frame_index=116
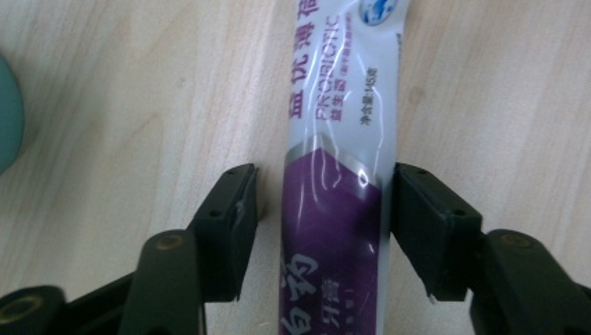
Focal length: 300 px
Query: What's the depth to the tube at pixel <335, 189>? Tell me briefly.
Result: It's 7.4 centimeters away.
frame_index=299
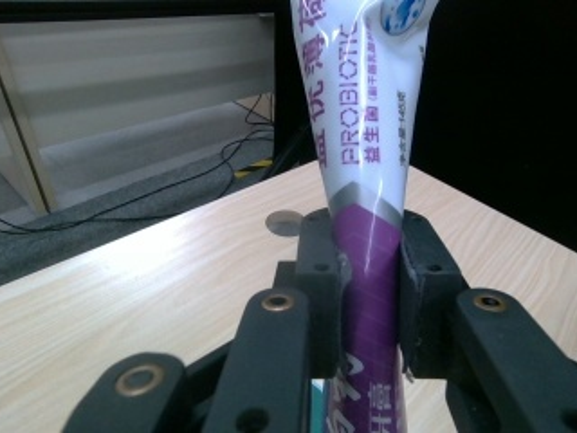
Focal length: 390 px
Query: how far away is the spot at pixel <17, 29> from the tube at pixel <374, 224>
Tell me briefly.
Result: approx 140.4 centimeters
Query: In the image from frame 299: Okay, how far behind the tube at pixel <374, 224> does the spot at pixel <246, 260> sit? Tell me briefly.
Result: It's 32.3 centimeters farther away.
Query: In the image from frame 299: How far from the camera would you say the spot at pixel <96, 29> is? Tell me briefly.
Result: Close to 128.8 centimeters.
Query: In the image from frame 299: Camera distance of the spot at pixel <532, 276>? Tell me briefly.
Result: It's 42.1 centimeters away.
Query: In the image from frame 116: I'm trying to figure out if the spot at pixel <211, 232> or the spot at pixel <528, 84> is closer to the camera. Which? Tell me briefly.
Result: Looks like the spot at pixel <211, 232>.
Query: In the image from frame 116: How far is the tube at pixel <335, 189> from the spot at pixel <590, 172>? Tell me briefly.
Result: I get 10.4 centimeters.
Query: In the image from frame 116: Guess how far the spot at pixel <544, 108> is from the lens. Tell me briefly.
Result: Roughly 10.9 centimeters from the viewpoint.
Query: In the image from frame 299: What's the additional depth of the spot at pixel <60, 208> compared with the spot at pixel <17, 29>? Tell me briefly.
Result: by 39.7 centimeters
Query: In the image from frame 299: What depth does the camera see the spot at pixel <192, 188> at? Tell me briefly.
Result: It's roughly 173.8 centimeters from the lens.
